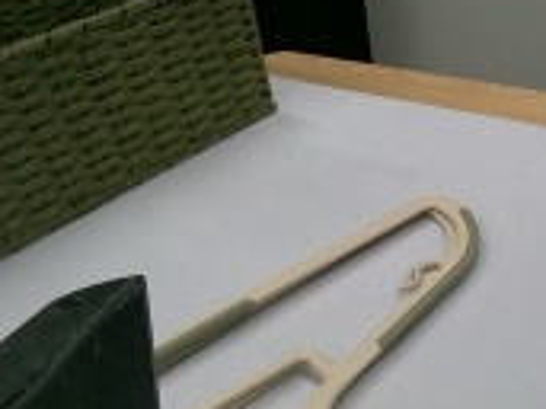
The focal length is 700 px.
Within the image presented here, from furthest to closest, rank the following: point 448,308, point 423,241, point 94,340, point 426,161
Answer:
point 426,161 > point 423,241 > point 448,308 > point 94,340

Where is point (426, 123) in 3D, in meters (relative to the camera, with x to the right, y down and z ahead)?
(0.116, -0.061, 0.519)

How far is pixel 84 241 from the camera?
1.589 feet

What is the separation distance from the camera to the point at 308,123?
568 millimetres

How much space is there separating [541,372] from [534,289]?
0.189 ft

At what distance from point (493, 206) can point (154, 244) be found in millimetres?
212

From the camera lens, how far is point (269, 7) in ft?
4.176

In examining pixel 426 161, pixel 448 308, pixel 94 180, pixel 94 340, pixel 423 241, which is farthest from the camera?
pixel 94 180

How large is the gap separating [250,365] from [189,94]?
0.890ft

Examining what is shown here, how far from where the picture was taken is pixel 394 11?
71.91 inches

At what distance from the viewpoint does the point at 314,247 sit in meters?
0.409

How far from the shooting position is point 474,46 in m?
1.694

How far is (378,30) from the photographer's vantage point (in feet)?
6.211

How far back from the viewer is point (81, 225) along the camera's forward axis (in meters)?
0.504

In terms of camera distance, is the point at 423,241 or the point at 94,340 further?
the point at 423,241

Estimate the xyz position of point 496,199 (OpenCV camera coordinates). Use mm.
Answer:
(135, -3, 405)

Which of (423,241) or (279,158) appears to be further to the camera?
(279,158)

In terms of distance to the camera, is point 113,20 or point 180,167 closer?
point 113,20

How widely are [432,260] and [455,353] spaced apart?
7.4 cm

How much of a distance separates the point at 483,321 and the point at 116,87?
312 millimetres

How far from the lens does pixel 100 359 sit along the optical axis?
0.082m

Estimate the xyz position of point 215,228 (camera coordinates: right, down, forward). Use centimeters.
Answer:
(-3.5, 1.6, 45.6)

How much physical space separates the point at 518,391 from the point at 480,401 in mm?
17
